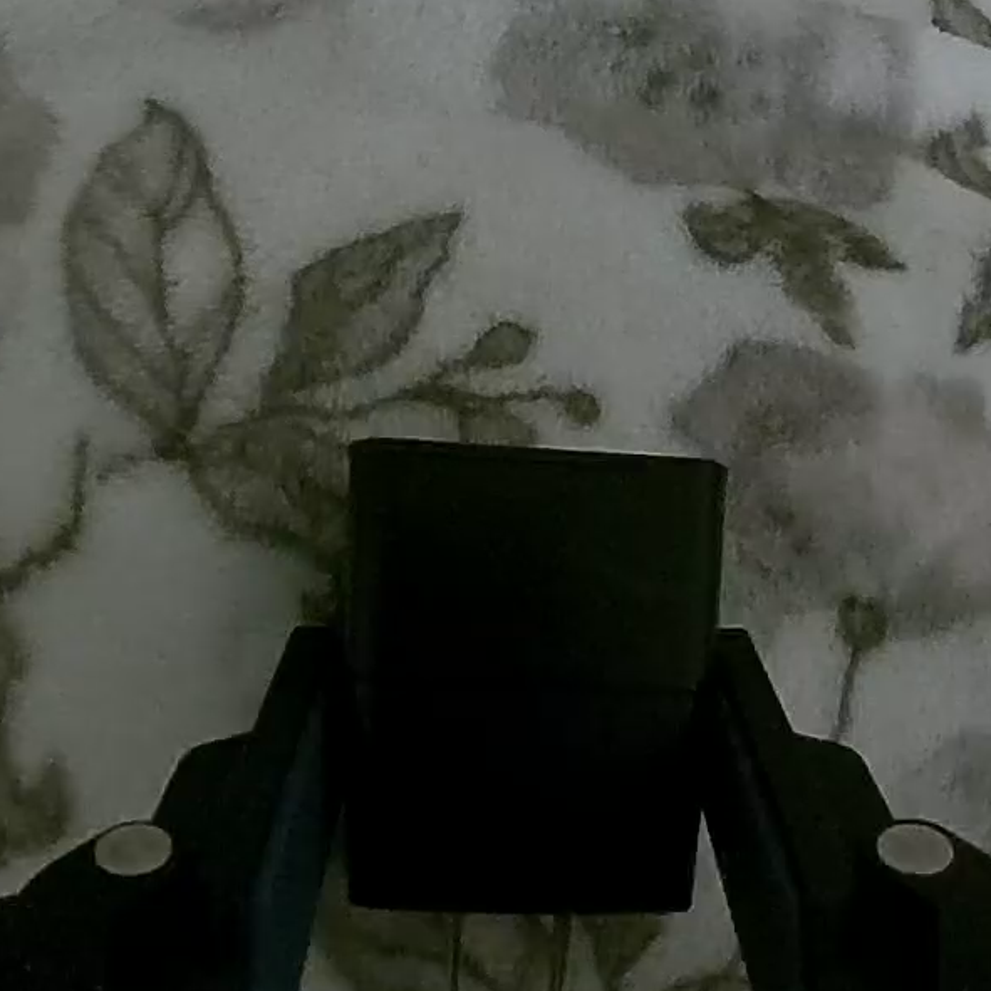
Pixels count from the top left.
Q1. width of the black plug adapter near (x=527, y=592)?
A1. It measures about 3.7 centimetres.

